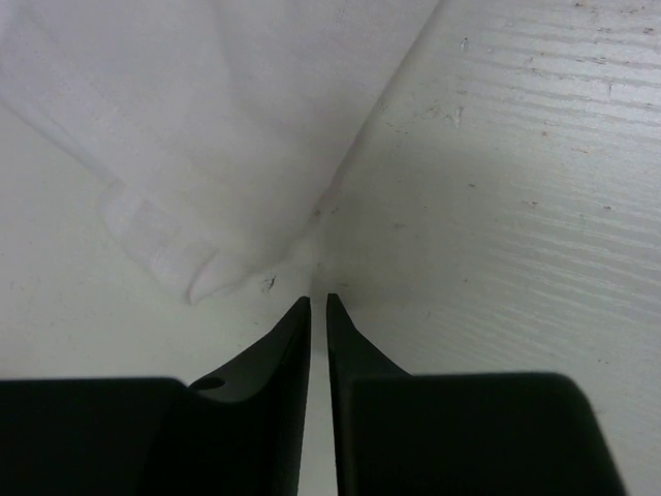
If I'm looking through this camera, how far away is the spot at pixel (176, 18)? Approx. 14.6 cm
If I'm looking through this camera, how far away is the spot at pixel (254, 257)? Approx. 15.9 cm
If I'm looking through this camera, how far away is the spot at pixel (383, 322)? Approx. 14.8 cm
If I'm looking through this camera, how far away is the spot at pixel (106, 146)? Approx. 17.1 cm
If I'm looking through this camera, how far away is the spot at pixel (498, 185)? Approx. 12.4 cm
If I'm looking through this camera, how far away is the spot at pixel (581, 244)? Approx. 12.0 cm
